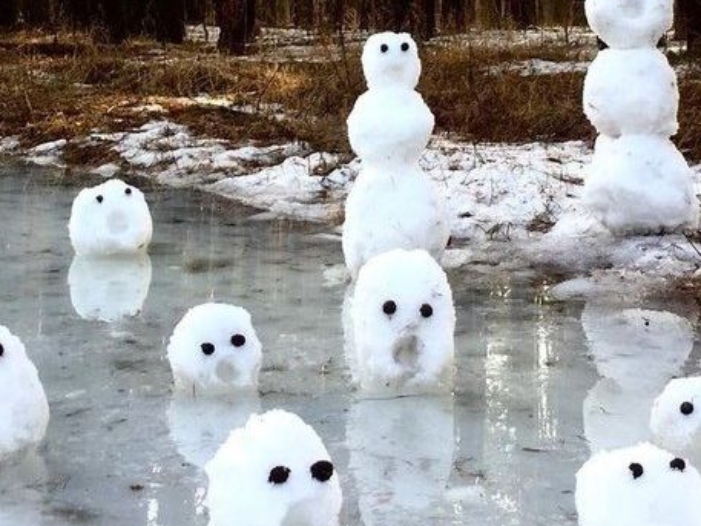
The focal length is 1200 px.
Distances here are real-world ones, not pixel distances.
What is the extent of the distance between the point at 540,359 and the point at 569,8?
12299 mm

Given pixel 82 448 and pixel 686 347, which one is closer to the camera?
pixel 82 448

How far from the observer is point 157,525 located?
292 cm

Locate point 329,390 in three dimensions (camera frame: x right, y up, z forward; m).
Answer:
(-0.07, -0.43, 4.00)

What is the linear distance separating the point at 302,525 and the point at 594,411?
56.3 inches

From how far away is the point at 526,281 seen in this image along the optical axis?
5.62 m

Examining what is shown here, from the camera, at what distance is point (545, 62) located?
39.9ft

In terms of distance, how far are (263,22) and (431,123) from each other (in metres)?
20.2

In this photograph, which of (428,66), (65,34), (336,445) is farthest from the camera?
(65,34)

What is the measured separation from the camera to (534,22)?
20252 millimetres

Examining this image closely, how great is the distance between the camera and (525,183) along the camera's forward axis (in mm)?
7214

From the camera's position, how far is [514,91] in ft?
32.4

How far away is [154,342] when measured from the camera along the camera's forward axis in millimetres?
4559

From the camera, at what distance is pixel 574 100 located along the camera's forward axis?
9440 mm

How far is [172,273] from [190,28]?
1768cm

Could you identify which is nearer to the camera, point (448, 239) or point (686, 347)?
point (686, 347)

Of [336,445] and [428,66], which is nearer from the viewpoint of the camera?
[336,445]

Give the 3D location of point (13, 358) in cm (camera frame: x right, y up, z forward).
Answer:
(-93, -26, 329)

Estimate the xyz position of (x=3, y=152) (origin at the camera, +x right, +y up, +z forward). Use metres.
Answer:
(-2.83, 0.90, 9.79)

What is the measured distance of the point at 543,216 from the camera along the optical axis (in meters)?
6.71

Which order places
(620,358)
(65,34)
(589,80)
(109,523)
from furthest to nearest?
(65,34)
(589,80)
(620,358)
(109,523)

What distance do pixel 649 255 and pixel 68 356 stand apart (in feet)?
9.33

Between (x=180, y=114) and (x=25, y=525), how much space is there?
7.52 m
